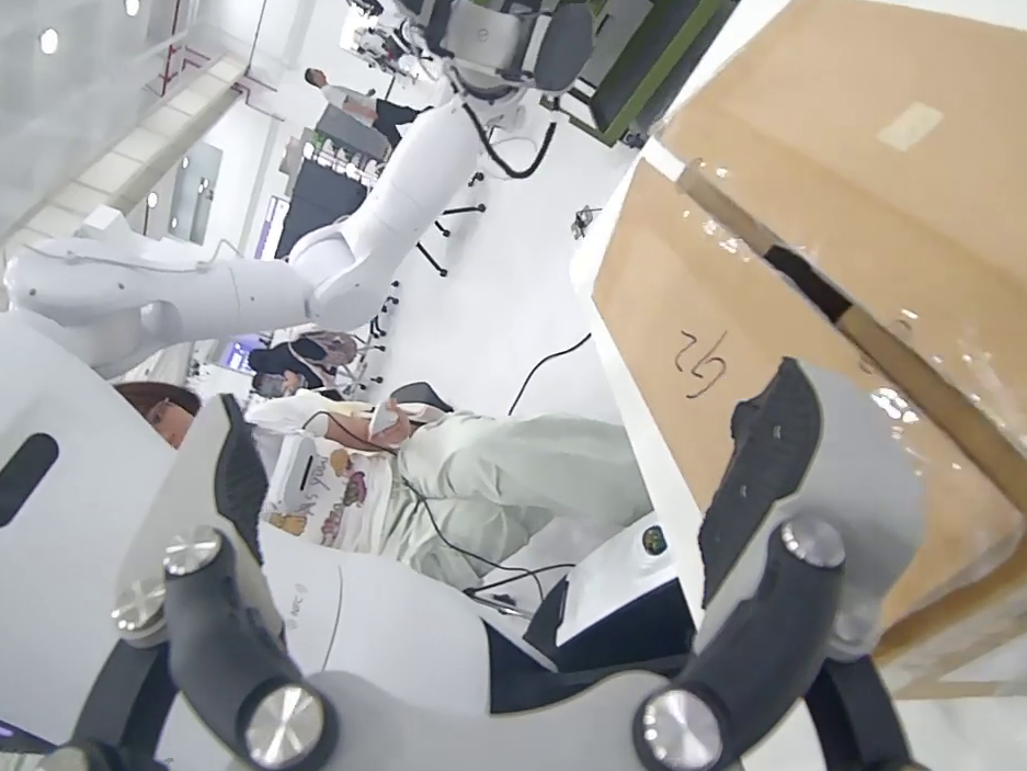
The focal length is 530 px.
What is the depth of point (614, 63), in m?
1.886
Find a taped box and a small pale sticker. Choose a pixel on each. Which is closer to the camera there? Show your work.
Taped box: at (983, 222), depth ≈ 16.6 cm
Small pale sticker: at (914, 125), depth ≈ 20.2 cm
Compare the depths: 16.6 < 20.2
Answer: taped box
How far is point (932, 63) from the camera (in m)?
0.207
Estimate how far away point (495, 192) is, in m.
3.343
